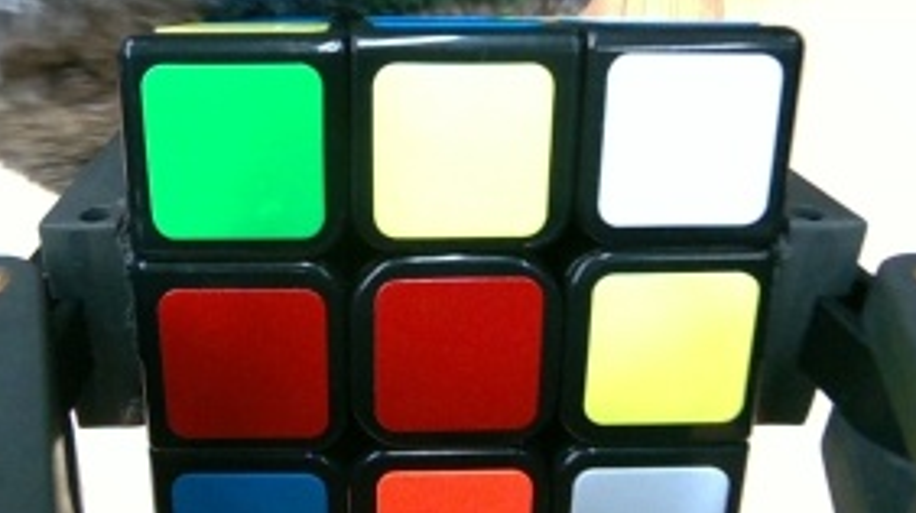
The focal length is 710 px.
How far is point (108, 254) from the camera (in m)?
0.08
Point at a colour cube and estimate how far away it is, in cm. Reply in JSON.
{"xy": [456, 225], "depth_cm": 7.2}
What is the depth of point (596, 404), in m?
0.07
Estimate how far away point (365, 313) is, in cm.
7.3
